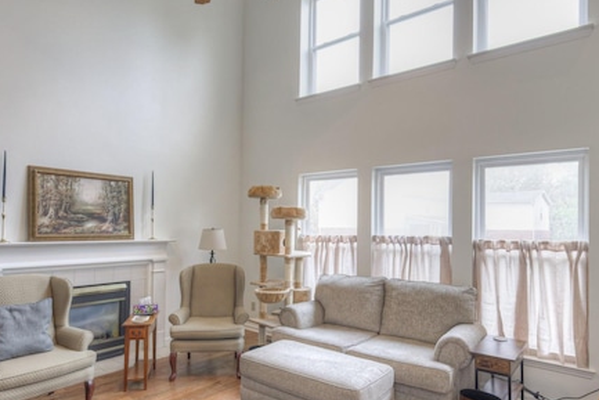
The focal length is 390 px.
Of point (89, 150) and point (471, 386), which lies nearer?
point (471, 386)

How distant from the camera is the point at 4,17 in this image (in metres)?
3.35

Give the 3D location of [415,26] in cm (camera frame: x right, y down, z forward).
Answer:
(117, -173, 399)

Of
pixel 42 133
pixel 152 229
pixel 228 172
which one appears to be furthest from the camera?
pixel 228 172

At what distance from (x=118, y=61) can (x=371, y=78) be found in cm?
262

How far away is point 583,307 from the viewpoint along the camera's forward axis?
287 centimetres

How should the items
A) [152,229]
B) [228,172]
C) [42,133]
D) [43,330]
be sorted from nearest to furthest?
[43,330] → [42,133] → [152,229] → [228,172]

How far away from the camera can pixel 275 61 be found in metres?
5.00

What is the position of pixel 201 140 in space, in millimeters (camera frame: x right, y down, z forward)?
(-1208, -721, 4804)

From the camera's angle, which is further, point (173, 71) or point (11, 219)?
point (173, 71)

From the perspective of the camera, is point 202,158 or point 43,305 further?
point 202,158

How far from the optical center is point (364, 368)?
8.31 feet

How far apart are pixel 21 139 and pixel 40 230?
81cm

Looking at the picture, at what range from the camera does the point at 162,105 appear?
4.42 meters

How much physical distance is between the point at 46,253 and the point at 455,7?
14.2 ft

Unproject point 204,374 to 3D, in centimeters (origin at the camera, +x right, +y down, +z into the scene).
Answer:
(-91, 167, 361)

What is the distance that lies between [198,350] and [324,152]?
8.08 feet

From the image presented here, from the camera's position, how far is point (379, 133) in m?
4.01

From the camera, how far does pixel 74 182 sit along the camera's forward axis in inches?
144

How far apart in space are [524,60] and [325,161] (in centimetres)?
208

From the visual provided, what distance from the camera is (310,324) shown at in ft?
12.0

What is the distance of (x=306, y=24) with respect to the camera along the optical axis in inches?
193

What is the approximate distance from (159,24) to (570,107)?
409cm
